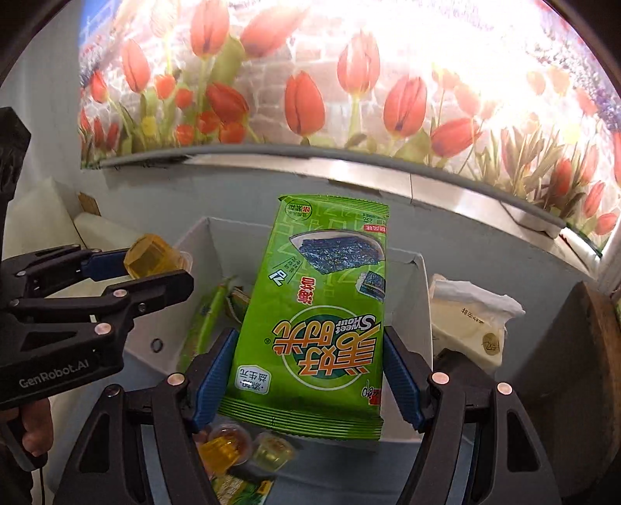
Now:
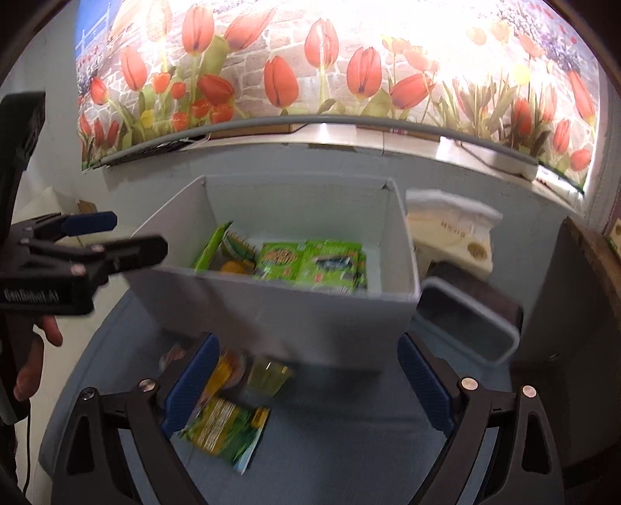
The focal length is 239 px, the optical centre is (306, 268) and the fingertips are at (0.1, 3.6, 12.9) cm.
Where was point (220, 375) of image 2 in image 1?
[229, 457]
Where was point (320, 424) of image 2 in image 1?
[318, 494]
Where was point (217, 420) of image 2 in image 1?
[227, 490]
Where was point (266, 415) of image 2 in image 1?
[270, 486]
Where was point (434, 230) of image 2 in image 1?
[453, 317]
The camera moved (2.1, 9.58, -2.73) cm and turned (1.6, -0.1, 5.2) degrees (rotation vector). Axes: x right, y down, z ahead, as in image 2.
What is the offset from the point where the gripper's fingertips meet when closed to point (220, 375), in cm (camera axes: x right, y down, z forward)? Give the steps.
Same point in image 1: (229, 457)
Lens distortion: too large to triangulate
Estimated depth ≈ 18.4 cm
Right of the camera ≈ -7.5 cm
Down from the camera ≈ 9.3 cm
Offset = (right, down, depth) - fingertips = (-7.5, 9.3, 18.4) - (0.1, 3.6, 12.9) = (-7.6, 5.7, 5.5) cm
Is that point where the fingertips would close? no
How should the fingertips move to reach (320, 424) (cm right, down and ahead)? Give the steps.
Same point in image 1: (318, 494)
Lens distortion: too large to triangulate
Estimated depth ≈ 18.9 cm
Right of the camera ≈ 1.4 cm
Down from the camera ≈ 14.5 cm
Offset = (right, down, depth) - fingertips = (1.4, 14.5, 18.9) - (0.1, 3.6, 12.9) = (1.3, 10.9, 6.0) cm
Is that point where the fingertips would close? no
